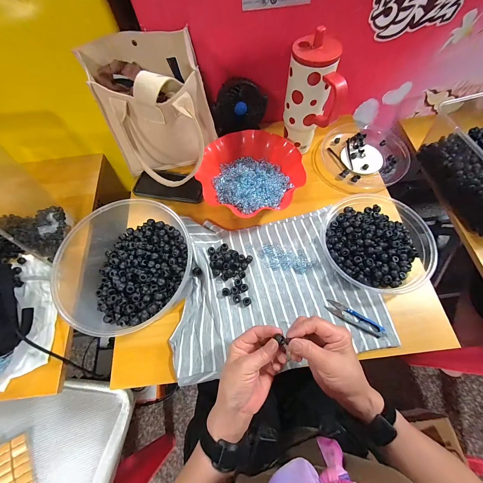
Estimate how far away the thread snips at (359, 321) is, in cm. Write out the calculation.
Edge pixels: (327, 301), (386, 334)
Physical size ≈ 11.9 cm
Size in the image = √((386 − 327)² + (334 − 301)²) = 68 px
Focal length ≈ 230 px
Distance = focal length × physical size ÷ size in the image = 230 × 11.9 ÷ 68 = 40.2 cm
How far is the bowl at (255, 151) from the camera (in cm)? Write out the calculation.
Edge pixels: (195, 175), (306, 176)
Physical size ≈ 24.9 cm
Size in the image = √((306 − 195)² + (176 − 175)²) = 111 px
Distance = focal length × physical size ÷ size in the image = 230 × 24.9 ÷ 111 = 51.6 cm
